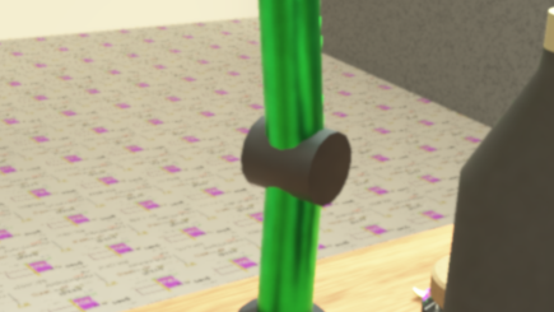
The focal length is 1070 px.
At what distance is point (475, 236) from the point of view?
1.574 feet

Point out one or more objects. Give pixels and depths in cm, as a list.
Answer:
- bottle (553,240): 45.7 cm

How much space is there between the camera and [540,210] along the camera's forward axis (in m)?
0.46

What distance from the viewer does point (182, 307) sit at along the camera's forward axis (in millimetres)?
861

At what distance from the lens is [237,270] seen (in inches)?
116.23
